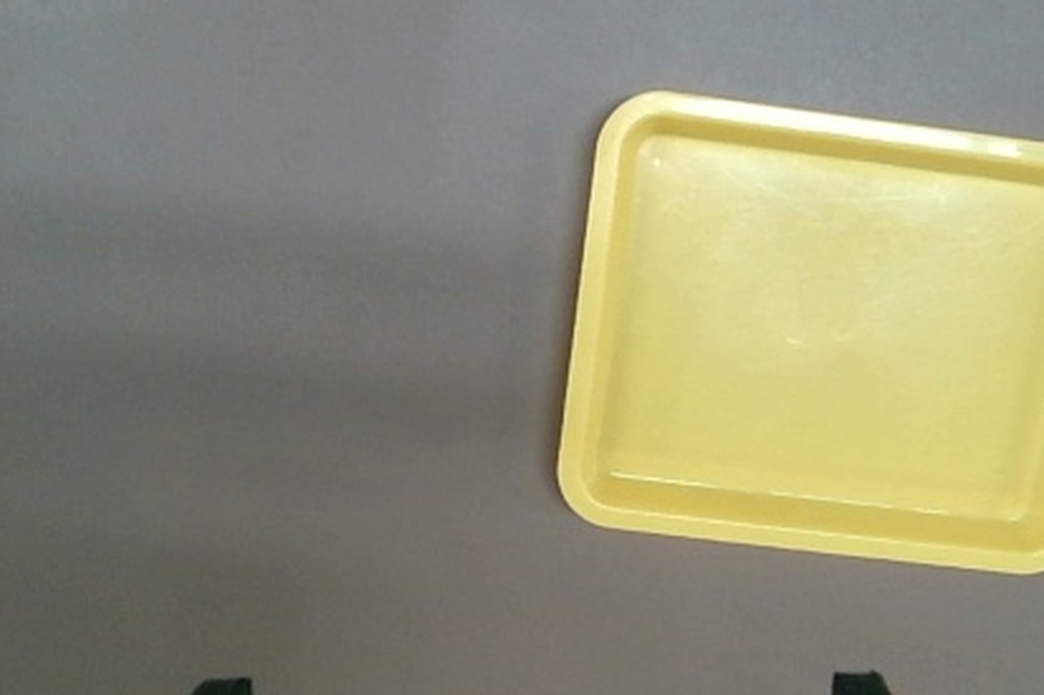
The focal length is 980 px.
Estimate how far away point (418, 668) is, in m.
0.651
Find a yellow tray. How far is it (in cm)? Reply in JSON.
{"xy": [853, 327], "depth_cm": 60.8}
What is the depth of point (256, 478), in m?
0.624
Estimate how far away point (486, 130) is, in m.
0.582
